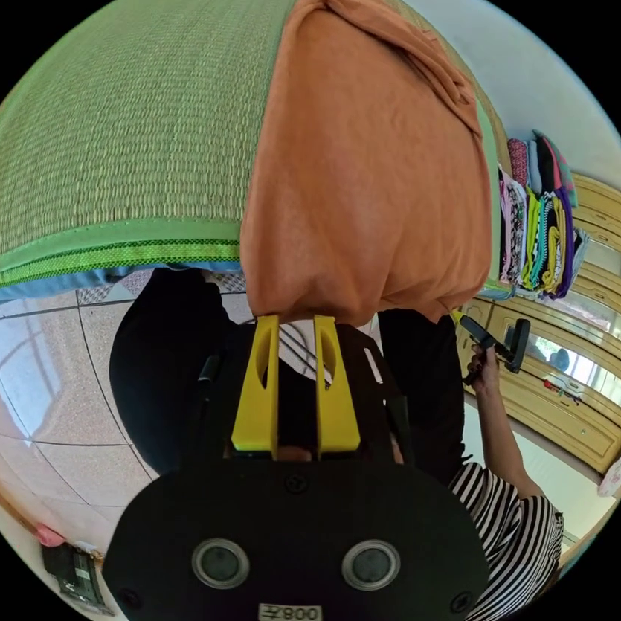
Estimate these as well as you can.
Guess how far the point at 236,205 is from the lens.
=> 6 in
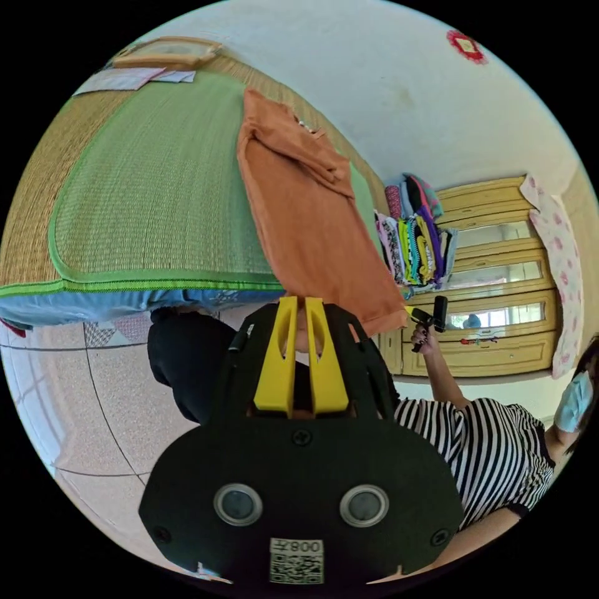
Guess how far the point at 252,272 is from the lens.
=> 14 in
